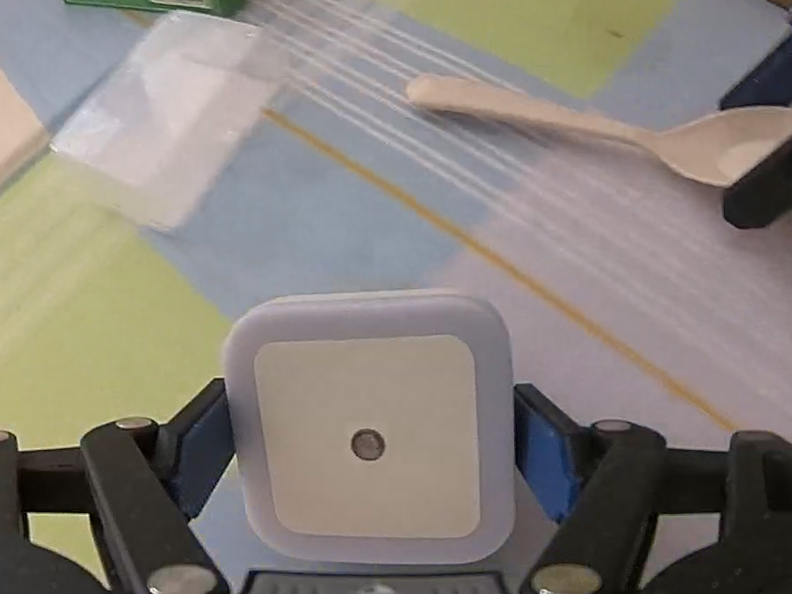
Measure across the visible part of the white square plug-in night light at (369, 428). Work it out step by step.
Real size ≈ 5.4 cm
Opposite edges: (234, 432), (512, 425)
Apparent size = sqrt((512 - 234)^2 + (432 - 425)^2) = 278 px
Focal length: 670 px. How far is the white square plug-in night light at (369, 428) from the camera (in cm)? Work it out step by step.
Depth = focal length * real size / apparent size = 670 * 5.4 / 278 = 13.0 cm
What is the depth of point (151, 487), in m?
0.08
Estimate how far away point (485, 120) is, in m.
0.24
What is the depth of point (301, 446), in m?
0.12
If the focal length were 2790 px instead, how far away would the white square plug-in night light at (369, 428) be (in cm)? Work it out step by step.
Depth = focal length * real size / apparent size = 2790 * 5.4 / 278 = 54.2 cm
